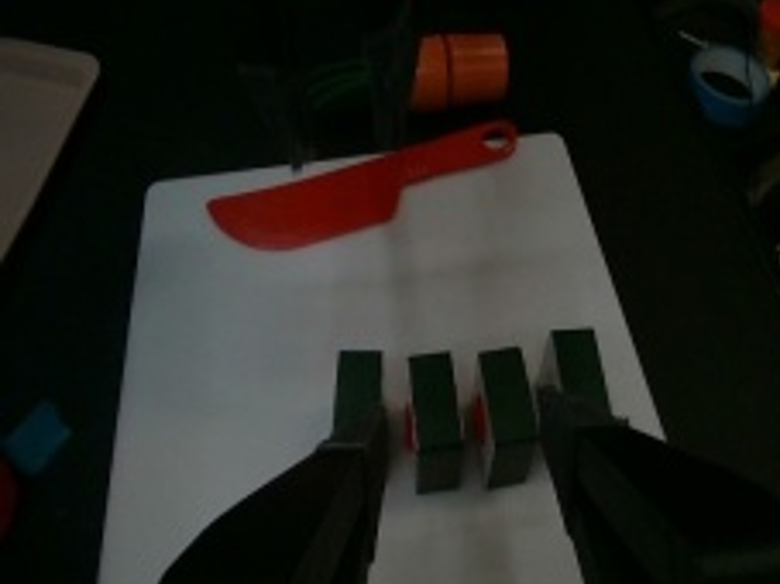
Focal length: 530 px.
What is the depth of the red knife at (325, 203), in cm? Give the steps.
Physical size ≈ 17.5 cm
Edge pixels: (224, 233), (512, 151)
Size in pixels = sqrt((512 - 224)^2 + (233 - 151)^2) = 299 px
Depth = focal length * physical size / size in pixels = 530 * 17.5 / 299 = 31.0 cm
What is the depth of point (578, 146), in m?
0.347
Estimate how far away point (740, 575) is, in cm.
7.1
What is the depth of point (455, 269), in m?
0.295
